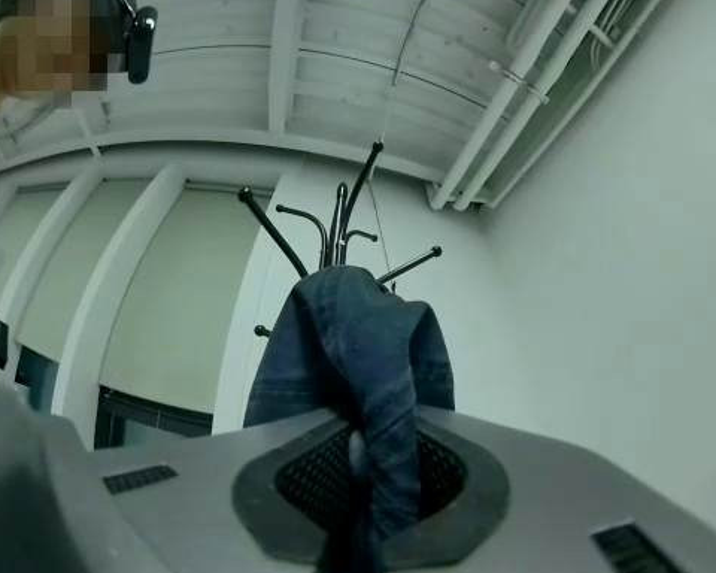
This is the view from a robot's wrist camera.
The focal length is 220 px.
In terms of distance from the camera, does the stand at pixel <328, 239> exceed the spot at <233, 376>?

No.

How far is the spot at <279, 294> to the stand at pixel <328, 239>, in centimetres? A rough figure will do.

62 cm.

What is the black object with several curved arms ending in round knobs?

It is a coat rack.

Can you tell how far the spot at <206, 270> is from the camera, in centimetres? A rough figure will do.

114 cm.

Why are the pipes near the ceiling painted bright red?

The pipes near the ceiling are not red; they are a pale, whitish colour.

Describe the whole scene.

A dark blue piece of fabric, which looks like denim, hangs in front of a black rack in a room with pale walls. Windows with blinds line the left side, and pipes run along the white ceiling at the upper right. Grey parts with black mesh and slots fill the bottom of the view, and a pixelated patch covers part of the upper left corner.

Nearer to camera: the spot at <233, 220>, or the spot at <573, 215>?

The spot at <573, 215>.

